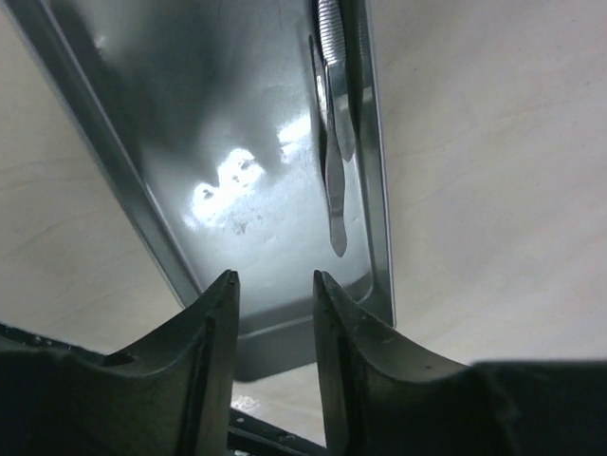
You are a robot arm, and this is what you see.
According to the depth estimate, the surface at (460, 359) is two hundred ninety millimetres from the camera.
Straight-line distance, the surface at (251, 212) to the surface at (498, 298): one hundred sixty-seven millimetres.
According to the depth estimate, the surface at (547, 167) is one hundred ninety-seven millimetres from the camera.
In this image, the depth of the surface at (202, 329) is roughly ninety-one millimetres.
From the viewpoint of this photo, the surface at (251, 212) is one hundred seventy-six millimetres away.
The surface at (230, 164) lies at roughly one hundred sixty millimetres from the camera.
